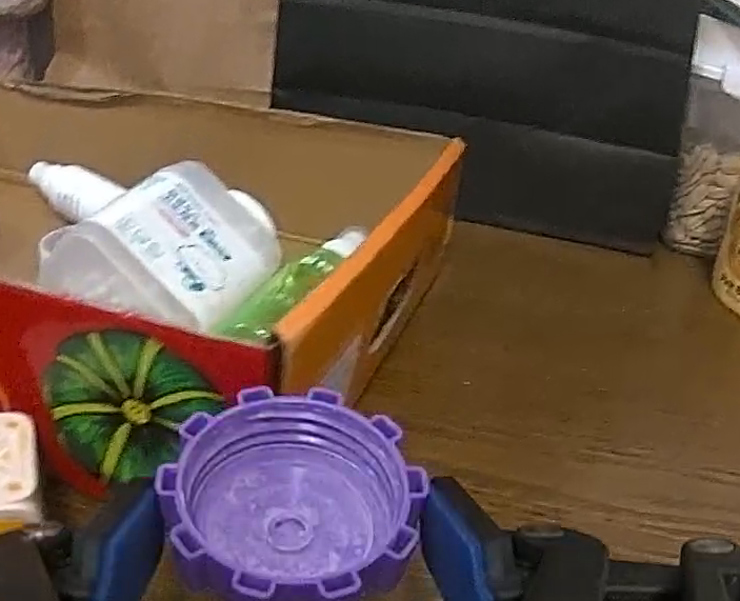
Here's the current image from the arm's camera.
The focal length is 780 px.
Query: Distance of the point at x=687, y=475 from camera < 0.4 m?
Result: Yep
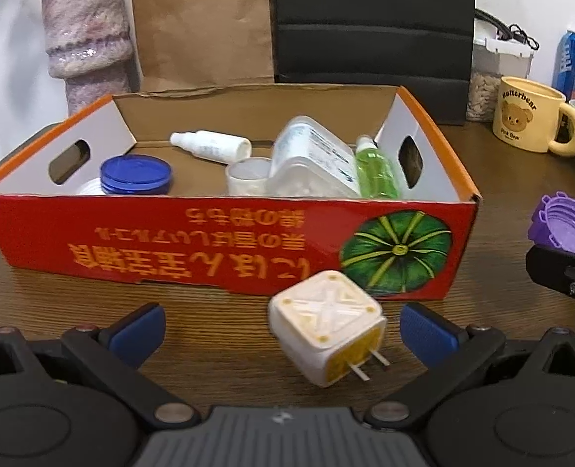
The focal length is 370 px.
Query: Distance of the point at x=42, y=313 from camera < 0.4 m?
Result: Yep
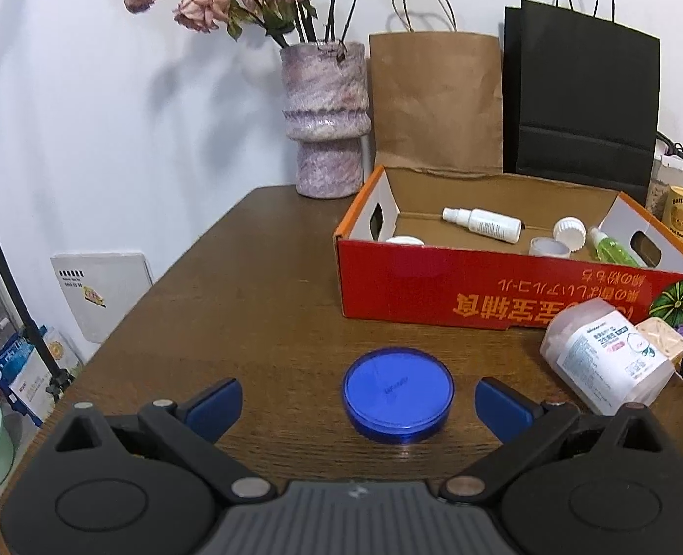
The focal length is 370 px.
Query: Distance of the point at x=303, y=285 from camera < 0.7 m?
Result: Yep
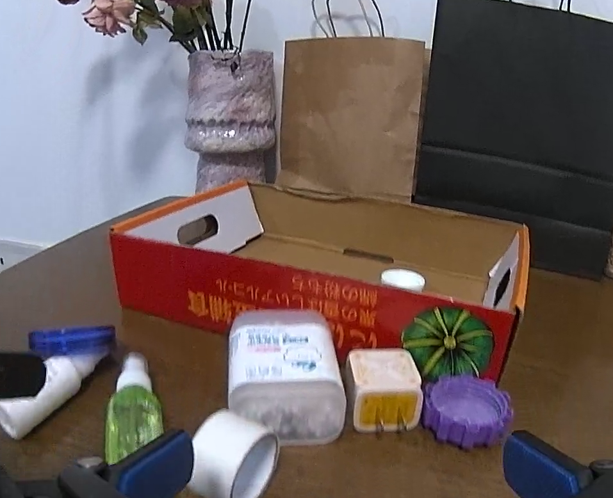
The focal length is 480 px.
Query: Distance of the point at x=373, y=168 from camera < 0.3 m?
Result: Nope
